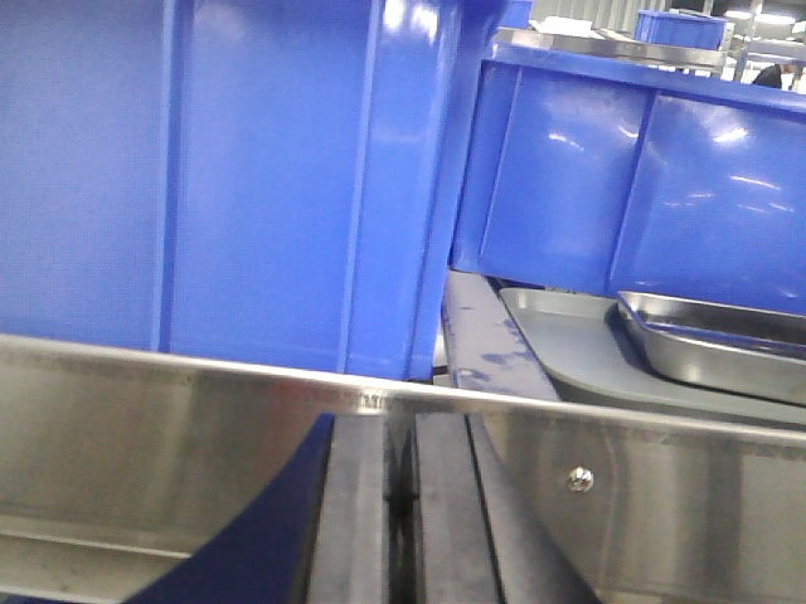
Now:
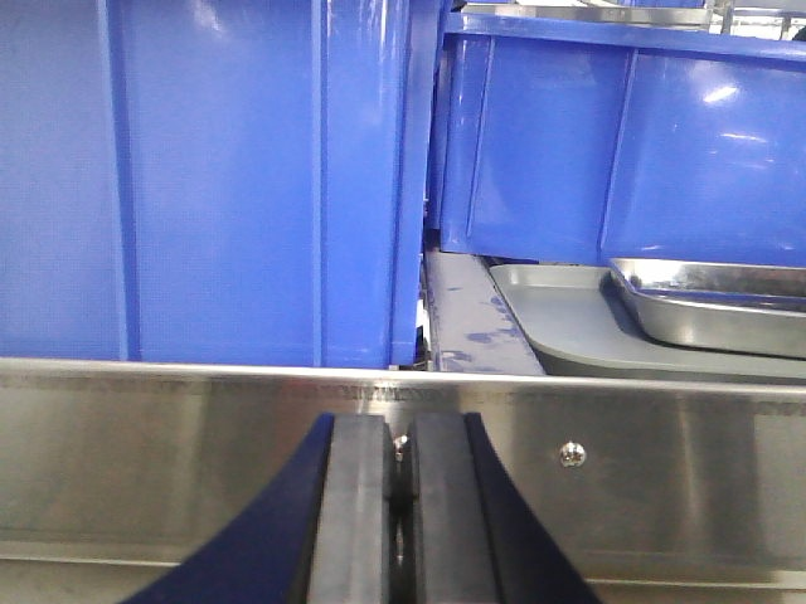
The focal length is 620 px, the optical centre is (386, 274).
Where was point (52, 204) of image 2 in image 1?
[100, 196]
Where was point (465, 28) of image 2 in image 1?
[494, 56]
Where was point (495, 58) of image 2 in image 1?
[521, 87]
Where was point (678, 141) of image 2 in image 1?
[691, 182]
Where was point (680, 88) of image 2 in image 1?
[697, 131]
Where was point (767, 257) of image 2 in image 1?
[769, 301]
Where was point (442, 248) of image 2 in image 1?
[453, 267]
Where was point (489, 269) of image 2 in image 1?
[499, 291]
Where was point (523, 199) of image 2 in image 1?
[536, 226]
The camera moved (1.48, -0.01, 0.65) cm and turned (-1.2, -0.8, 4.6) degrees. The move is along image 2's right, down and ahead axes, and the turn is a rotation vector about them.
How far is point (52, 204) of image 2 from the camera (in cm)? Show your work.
Same point in image 1: (100, 196)
Lens distortion: small
With the camera's turn undone = (100, 196) rotated by (1.2, 0.8, -4.6) degrees = (104, 206)
Disparity in x = 104 - 52 = 52 px
Pixels from centre = 104 - 386 = -282 px
Depth = (focal length · move right - pixels from centre · move ahead) / disparity = (620 · 1.48 - (-282) · 0.65) / 52 = (917.6 - (-183.3)) / 52 = 1100.9 / 52 = 21.2 cm
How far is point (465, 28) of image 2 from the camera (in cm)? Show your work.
Same point in image 1: (494, 56)
Lens distortion: small
With the camera's turn undone = (494, 56) rotated by (1.2, 0.8, -4.6) degrees = (485, 32)
Disparity in x = 485 - 465 = 20 px
Pixels from centre = 485 - 386 = 99 px
Depth = (focal length · move right - pixels from centre · move ahead) / disparity = (620 · 1.48 - 99 · 0.65) / 20 = (917.6 - 64.35) / 20 = 853.25 / 20 = 42.7 cm
